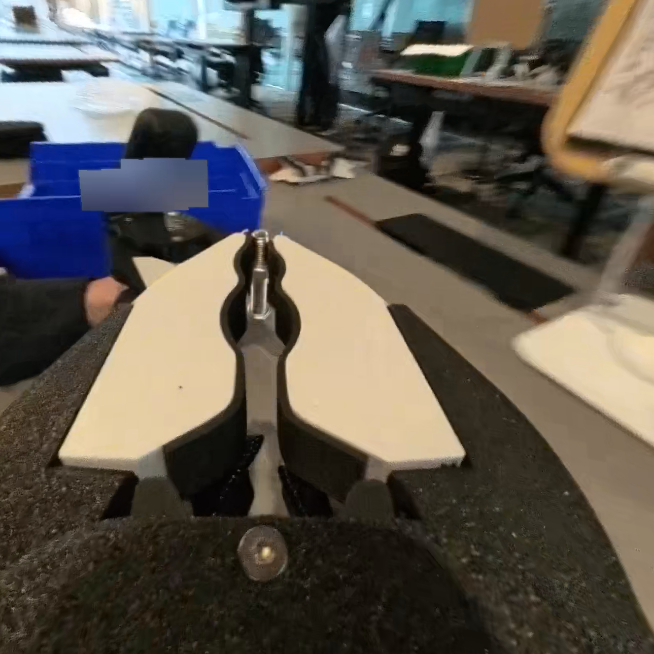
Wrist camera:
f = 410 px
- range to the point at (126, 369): 7.4 cm
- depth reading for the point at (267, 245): 12.7 cm
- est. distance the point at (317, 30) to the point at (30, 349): 365.1 cm
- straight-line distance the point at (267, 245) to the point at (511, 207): 296.0 cm
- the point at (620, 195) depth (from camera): 318.2 cm
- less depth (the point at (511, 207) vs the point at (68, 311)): The point at (68, 311)
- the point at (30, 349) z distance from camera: 28.6 cm
